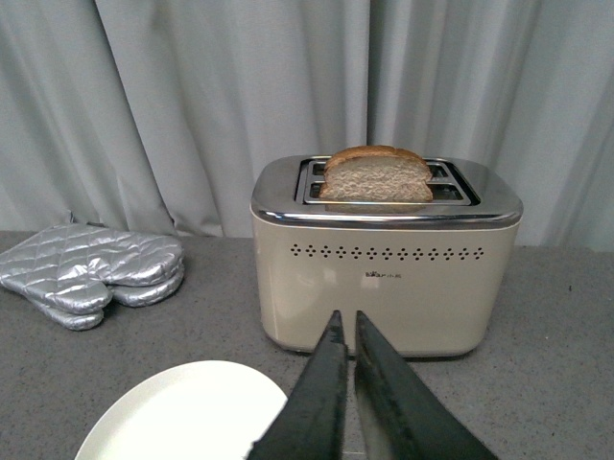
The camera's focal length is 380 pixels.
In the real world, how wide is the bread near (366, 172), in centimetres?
4.9 cm
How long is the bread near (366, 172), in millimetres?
94 mm
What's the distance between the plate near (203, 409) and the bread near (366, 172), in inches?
10.6 in
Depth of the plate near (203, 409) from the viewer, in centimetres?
36.2 cm
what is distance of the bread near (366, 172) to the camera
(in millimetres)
339 mm
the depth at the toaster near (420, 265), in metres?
0.341 m
